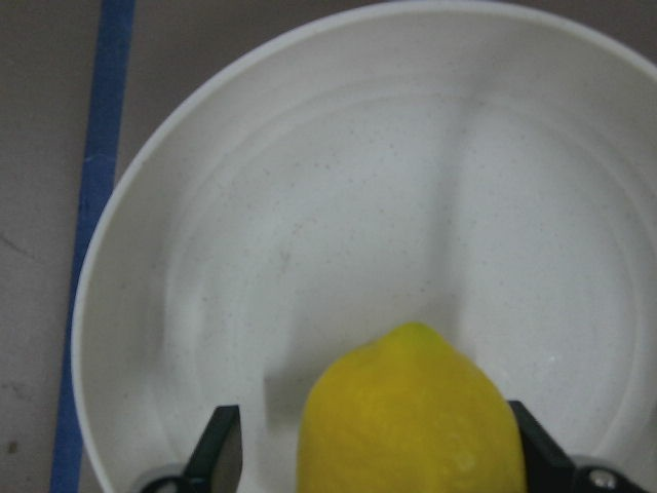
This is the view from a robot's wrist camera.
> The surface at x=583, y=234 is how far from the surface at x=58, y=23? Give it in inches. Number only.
6.8
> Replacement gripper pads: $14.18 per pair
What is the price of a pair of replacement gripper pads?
A pair of replacement gripper pads costs $14.18.
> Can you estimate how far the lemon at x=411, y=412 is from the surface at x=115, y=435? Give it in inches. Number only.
3.5
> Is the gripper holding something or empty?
It appears to be holding something.
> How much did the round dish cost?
The photo doesn't show what the dish cost, so I can't tell.
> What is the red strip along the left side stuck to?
The strip on the left is blue, not red, and it runs along the grey-brown surface under the dish.
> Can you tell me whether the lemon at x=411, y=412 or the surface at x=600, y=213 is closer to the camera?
lemon at x=411, y=412
